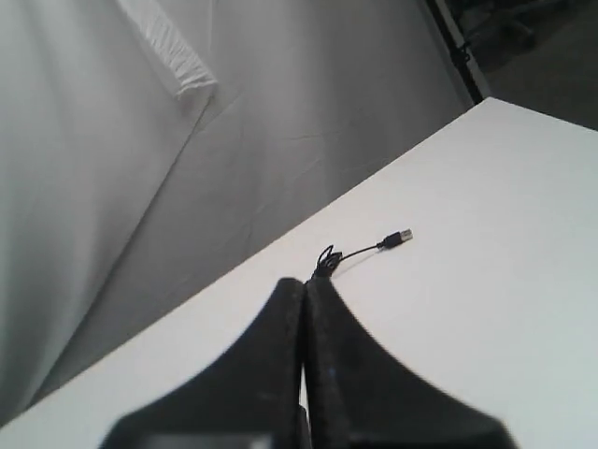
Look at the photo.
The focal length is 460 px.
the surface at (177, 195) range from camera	112 cm.
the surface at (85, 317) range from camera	118 cm.
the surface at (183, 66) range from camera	100 cm.
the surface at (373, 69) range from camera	108 cm.
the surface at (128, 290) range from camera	118 cm.
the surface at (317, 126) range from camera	112 cm.
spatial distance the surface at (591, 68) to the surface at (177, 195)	194 cm.
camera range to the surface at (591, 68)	206 cm.
